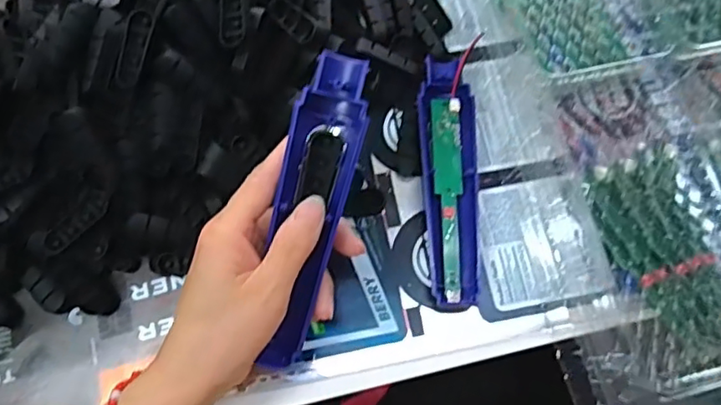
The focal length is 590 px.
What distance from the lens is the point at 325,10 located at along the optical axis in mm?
390

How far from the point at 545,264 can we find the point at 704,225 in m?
0.113

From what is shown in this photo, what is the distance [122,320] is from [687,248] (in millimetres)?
378

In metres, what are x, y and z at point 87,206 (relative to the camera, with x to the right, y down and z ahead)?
(-0.173, 0.002, 0.371)

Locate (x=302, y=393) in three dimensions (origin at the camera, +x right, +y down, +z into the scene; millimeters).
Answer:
(-37, 123, 377)

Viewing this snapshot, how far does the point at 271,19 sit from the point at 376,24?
0.239 ft

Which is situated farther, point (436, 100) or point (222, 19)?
point (436, 100)

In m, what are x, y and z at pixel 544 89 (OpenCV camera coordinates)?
(0.128, -0.078, 0.406)

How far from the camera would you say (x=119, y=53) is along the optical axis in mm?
362

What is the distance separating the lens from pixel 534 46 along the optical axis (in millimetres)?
409

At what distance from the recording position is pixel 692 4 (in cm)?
43.7

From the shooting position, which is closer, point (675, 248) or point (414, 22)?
point (675, 248)

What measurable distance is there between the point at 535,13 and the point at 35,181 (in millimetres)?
356

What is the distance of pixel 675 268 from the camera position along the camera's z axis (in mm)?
382

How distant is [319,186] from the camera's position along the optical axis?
0.334 meters

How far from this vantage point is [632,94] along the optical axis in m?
0.428

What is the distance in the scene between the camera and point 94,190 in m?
0.373

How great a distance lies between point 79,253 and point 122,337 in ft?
0.205

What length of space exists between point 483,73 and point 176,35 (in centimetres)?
21.0

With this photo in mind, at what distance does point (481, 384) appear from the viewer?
766 millimetres

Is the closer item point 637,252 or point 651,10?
point 637,252
